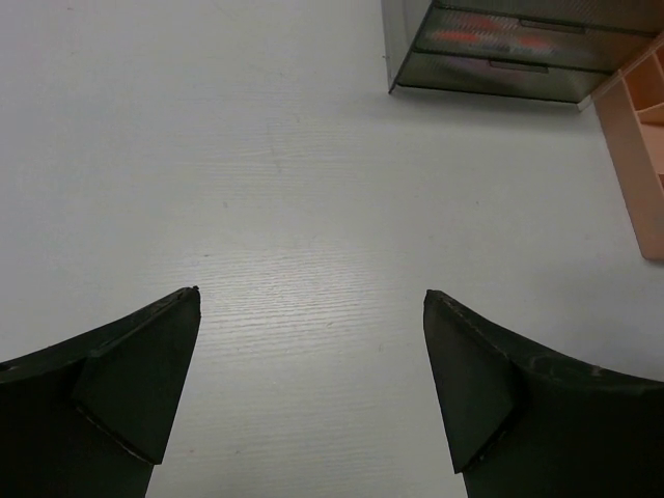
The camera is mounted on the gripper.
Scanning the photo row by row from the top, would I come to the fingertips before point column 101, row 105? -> No.
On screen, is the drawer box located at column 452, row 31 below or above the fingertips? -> Above.
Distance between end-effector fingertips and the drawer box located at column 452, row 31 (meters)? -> Roughly 0.34 m.
